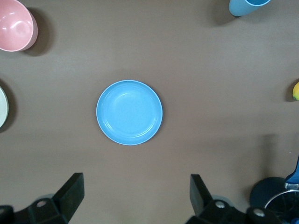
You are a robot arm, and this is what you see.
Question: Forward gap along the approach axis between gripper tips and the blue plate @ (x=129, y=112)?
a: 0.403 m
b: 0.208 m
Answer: a

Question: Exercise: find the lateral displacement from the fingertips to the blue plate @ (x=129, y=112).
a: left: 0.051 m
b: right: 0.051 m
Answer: a

